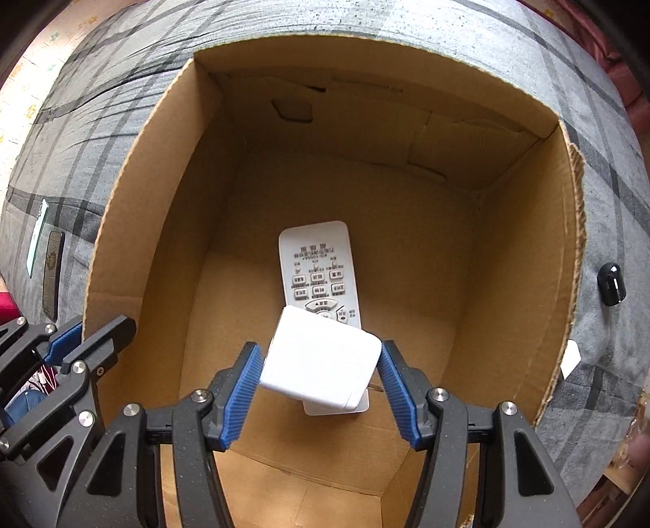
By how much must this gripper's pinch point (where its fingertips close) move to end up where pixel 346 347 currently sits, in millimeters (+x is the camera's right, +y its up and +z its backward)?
(10, 8, 22)

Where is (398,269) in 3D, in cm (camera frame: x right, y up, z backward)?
(5.6, 0.8, -17.3)

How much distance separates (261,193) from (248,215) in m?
0.021

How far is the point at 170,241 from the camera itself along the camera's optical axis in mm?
141

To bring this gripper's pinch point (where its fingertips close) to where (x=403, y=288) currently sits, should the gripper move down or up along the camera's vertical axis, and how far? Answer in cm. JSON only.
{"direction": "up", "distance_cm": 3.1}

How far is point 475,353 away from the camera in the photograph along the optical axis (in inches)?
5.05

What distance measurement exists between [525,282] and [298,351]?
115mm

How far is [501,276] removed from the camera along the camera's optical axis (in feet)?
0.392

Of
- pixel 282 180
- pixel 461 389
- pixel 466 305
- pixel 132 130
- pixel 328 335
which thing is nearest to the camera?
pixel 328 335

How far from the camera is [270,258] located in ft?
0.605

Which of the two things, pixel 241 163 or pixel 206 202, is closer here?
pixel 206 202

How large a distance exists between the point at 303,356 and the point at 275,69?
154mm

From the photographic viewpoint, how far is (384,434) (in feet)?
0.553

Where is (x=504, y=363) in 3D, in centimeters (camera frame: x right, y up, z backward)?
(9.0, -4.0, -9.4)

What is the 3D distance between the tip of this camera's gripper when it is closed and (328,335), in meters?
0.026

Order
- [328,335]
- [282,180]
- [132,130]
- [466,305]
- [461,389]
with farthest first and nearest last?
[132,130] > [282,180] > [466,305] > [461,389] > [328,335]

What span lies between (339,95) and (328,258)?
0.103m

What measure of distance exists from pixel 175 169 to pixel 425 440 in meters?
0.174

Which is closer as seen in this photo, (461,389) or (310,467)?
(461,389)

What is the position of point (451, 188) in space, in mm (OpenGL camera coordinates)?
(104, 74, -169)

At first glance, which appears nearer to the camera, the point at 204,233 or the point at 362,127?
the point at 362,127

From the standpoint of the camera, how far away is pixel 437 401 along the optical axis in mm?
72

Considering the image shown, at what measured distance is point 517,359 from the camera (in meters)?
0.084

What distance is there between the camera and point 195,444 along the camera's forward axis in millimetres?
53

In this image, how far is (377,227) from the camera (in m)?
0.176

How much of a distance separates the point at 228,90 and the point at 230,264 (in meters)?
0.132

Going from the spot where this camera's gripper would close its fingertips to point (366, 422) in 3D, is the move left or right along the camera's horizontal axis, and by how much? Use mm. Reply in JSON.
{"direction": "right", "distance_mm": 35}
